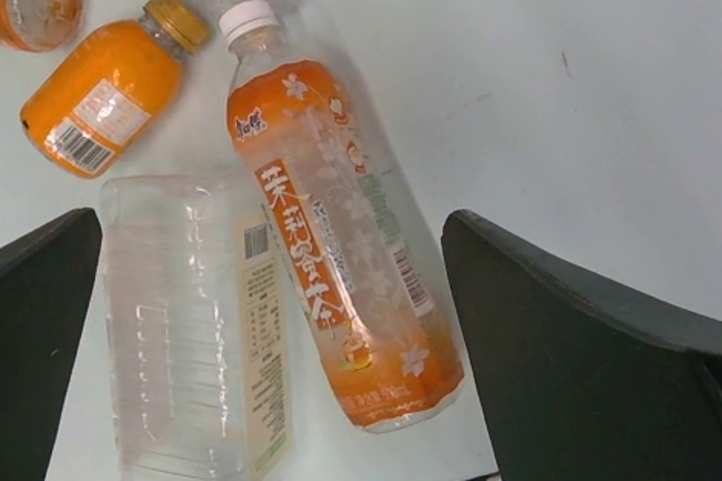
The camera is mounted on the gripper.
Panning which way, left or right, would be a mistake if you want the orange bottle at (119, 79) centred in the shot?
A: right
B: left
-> A
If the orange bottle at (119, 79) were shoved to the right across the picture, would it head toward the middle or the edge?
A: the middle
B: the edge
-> A
